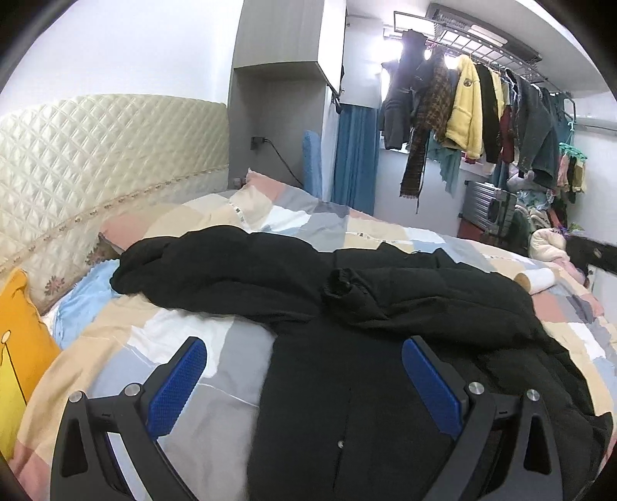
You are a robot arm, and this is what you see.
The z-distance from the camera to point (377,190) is 2201 millimetres.
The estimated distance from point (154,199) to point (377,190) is 2042 millimetres.
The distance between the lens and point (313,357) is 287 millimetres.
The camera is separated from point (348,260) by 498 millimetres.
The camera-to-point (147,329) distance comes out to 317 millimetres.
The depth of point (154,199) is 681 millimetres.
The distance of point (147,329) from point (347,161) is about 2105 millimetres.
